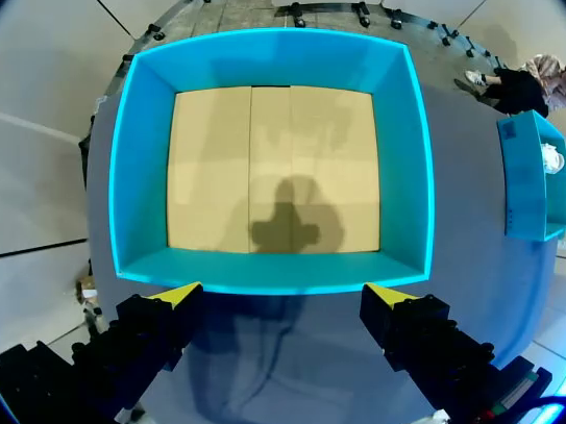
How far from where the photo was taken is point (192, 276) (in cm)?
22.3

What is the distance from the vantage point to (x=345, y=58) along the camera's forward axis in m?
0.241

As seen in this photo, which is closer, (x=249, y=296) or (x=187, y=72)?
(x=187, y=72)

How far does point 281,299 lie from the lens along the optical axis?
1.145 ft

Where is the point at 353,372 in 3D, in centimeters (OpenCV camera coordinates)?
(14.7, 34.0, 35.6)

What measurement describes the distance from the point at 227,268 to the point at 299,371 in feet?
0.931

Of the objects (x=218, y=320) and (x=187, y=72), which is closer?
(x=187, y=72)

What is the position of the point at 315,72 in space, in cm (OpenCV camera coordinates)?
(4.9, -21.2, 28.4)

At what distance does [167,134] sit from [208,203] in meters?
0.143

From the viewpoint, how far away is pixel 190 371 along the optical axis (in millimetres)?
356

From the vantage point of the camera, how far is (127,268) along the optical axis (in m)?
0.218

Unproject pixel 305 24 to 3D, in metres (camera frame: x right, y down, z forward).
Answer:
(0.153, -1.263, 1.083)

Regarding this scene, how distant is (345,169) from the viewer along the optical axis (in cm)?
33.6

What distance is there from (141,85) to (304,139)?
266 millimetres

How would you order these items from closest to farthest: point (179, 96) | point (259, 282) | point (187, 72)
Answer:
point (259, 282) → point (187, 72) → point (179, 96)

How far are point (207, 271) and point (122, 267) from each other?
11.3 cm

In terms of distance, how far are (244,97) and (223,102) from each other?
0.120 ft

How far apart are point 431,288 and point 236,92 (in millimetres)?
519

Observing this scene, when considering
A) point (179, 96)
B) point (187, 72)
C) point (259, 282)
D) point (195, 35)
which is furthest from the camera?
point (195, 35)

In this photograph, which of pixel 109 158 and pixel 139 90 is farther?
pixel 109 158

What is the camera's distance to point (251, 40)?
209 millimetres

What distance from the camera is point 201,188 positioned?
33.8cm

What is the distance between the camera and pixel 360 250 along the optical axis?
341mm
